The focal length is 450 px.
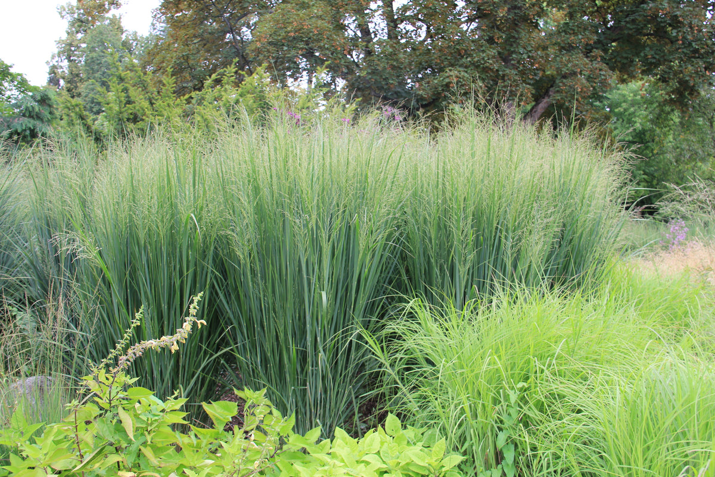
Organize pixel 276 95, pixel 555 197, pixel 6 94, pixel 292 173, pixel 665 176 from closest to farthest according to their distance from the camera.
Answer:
pixel 292 173, pixel 555 197, pixel 276 95, pixel 6 94, pixel 665 176

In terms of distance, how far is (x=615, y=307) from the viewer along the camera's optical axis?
9.10 ft

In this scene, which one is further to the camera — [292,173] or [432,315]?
[432,315]

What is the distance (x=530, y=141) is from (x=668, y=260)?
13.8 feet

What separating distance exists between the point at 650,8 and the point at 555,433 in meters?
13.0

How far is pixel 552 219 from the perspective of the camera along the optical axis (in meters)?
2.79

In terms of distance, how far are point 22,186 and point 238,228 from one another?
121 inches

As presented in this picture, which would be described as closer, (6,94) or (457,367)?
(457,367)

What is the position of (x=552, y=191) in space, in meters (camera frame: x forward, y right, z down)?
(3.09, 1.34, -0.32)

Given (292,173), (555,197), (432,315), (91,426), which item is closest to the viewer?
(91,426)

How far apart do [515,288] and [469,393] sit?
1022 mm

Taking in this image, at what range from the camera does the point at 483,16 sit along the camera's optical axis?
1171 centimetres

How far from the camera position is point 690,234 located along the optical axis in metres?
9.34

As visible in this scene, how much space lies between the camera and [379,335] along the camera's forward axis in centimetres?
238

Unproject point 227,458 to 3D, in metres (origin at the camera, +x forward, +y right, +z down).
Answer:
(1.43, -0.42, 0.70)

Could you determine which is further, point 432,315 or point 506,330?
point 432,315

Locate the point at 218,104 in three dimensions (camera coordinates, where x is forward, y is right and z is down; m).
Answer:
(6.34, -1.95, -1.89)

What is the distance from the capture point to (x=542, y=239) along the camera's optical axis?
8.16 ft

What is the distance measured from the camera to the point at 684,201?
23.4 feet

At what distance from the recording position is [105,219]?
2.19m

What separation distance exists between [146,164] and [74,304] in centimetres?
84

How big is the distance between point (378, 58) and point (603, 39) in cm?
643

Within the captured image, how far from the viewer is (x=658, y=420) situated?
59.4 inches
